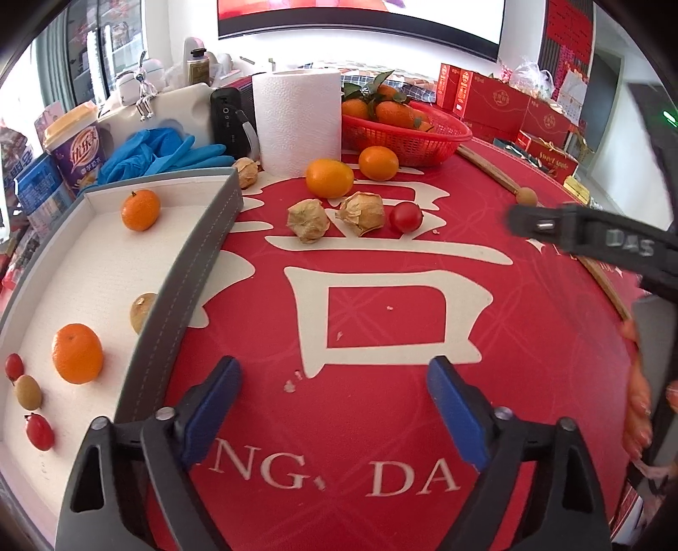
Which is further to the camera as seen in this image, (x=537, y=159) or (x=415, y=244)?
(x=537, y=159)

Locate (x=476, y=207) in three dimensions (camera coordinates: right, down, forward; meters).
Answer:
(0.136, -0.078, 0.210)

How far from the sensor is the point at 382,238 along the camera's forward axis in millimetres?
175

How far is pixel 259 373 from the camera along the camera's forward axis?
11.6cm

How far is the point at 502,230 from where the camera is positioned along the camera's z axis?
0.193 meters

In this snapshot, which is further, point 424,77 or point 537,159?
point 424,77

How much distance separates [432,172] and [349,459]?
0.268 meters

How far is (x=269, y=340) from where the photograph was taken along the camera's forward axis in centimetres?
12.7

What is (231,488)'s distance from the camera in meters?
0.082

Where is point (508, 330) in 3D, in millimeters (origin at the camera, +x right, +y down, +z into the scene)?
(108, 25, 133)

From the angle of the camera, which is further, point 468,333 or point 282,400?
point 468,333

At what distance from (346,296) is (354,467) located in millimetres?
89

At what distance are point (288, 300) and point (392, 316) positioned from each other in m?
0.057

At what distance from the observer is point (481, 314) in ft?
0.458

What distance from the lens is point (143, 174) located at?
19.7 centimetres

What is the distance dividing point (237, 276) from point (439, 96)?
5.218 feet

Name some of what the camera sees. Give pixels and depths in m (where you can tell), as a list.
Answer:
- grey-walled tray (200, 272): 0.141 m
- round red mat (530, 338): 0.129 m
- red basket (444, 139): 0.193 m
- purple cup (76, 148)
- paper towel roll (298, 120): 0.179 m
- red tomato (406, 218): 0.167 m

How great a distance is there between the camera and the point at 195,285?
0.448 ft
